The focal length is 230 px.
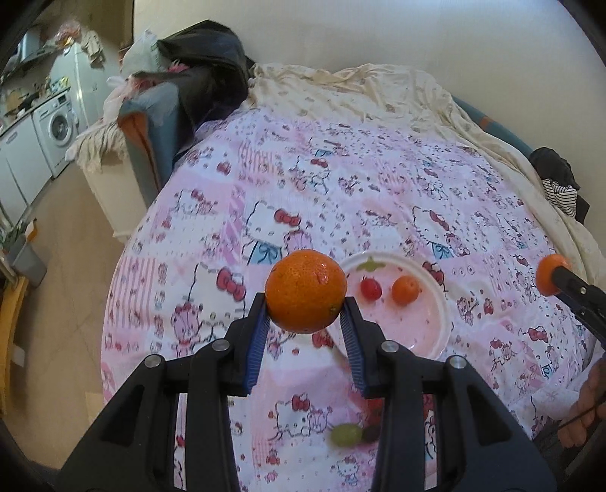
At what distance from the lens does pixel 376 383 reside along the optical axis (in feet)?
0.207

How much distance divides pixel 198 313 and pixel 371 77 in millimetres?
1435

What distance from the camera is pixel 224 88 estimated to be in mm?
838

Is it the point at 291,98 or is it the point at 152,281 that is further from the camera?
the point at 291,98

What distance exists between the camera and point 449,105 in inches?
40.12

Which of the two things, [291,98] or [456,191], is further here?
[291,98]

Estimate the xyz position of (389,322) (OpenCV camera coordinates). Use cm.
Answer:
(12.2, 11.4, 30.5)

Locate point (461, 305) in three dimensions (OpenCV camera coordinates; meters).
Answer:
(0.269, 0.109, 0.325)

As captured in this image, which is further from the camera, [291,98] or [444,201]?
[291,98]

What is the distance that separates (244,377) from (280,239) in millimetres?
293

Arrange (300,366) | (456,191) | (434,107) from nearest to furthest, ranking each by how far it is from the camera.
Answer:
(300,366)
(456,191)
(434,107)

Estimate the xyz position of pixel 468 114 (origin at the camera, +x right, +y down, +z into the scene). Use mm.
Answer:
(953, -747, 952)

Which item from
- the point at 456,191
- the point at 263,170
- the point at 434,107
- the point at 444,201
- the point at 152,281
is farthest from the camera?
the point at 434,107

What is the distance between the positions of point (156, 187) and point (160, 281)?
0.801 ft

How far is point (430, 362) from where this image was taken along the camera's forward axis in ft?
0.227

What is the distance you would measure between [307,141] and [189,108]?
0.336 meters

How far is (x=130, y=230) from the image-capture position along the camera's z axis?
2.451 ft

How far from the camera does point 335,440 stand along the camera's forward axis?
18.1 centimetres

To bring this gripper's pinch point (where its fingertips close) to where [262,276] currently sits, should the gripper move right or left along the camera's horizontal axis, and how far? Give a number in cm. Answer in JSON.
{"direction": "left", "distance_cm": 5.7}

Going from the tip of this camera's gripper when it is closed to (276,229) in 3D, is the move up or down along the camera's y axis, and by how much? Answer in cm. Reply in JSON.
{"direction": "up", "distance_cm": 5.6}

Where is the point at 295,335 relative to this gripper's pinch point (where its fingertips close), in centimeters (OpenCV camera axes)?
(-1.1, 8.0, 14.4)

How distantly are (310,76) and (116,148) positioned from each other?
113.0 cm

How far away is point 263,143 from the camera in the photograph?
0.544 metres

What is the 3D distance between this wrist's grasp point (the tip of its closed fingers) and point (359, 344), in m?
0.055

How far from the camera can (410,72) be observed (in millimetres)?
1103

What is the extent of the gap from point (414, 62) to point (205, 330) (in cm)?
188.7

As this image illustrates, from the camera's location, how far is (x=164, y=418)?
0.045m
